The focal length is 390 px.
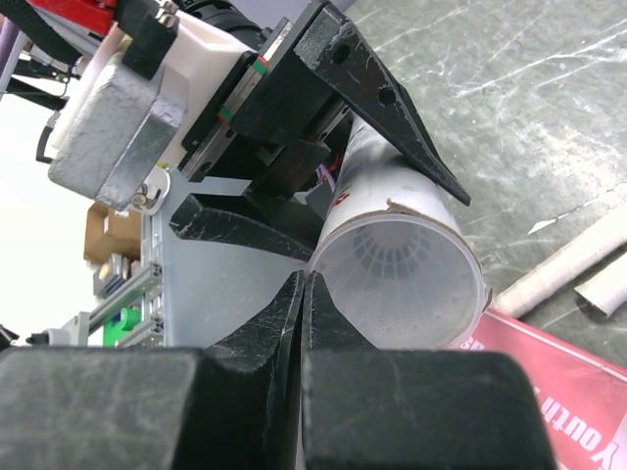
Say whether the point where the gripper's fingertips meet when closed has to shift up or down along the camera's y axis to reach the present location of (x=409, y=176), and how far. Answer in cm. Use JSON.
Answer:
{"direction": "up", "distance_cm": 4.4}

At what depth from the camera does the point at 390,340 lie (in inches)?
6.33

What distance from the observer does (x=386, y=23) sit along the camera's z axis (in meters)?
0.585

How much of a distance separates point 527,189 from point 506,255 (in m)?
0.070

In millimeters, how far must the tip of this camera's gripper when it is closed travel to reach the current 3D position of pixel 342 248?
23

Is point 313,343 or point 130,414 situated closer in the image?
point 130,414

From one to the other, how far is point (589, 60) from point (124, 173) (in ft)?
1.482

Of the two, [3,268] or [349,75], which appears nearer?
[349,75]

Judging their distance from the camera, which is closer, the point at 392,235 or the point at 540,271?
the point at 392,235

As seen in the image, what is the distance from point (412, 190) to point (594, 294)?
0.786ft

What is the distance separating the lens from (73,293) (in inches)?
92.76

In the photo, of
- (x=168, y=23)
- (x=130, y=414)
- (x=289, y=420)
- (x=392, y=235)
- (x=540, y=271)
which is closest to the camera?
(x=130, y=414)

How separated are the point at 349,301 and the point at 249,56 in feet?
0.348

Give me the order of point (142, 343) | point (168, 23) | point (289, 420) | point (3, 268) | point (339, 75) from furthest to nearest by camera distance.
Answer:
1. point (3, 268)
2. point (142, 343)
3. point (339, 75)
4. point (168, 23)
5. point (289, 420)

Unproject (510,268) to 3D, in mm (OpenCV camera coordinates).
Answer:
(184, 35, 371)

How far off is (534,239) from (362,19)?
0.461 meters

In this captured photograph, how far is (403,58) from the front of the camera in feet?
1.780

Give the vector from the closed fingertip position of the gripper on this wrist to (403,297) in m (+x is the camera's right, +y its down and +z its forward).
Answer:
(0.041, 0.009, 0.016)

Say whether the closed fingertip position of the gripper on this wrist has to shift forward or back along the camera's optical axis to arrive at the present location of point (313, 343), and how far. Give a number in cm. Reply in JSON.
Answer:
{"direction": "back", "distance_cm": 6.8}

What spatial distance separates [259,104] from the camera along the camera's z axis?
0.508ft

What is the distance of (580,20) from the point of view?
1.314 feet

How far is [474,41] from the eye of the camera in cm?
47.6

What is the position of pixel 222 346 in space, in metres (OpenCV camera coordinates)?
(-0.020, 0.023, 0.079)

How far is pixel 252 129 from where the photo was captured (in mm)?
165

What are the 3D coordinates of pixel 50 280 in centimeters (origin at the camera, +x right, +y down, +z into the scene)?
(-163.2, 28.8, 229.8)

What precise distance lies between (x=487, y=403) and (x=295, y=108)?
0.530 ft

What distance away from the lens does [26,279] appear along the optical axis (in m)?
2.214
